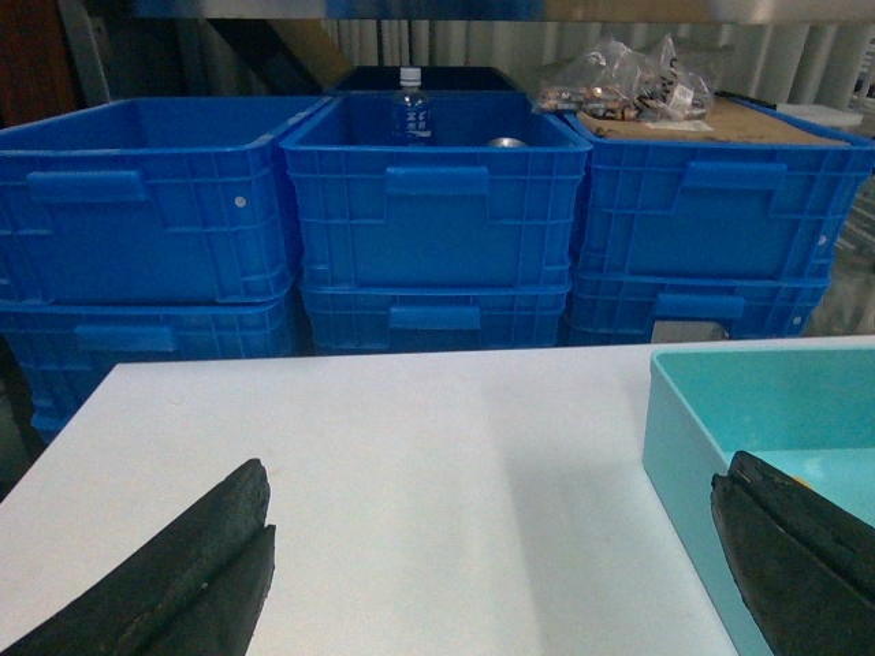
how much further forward from the jaw tips to the blue box at pixel [681, 438]
=> Around 8.3 in
left shift needed to align gripper with the blue box at pixel [681, 438]?
=> No
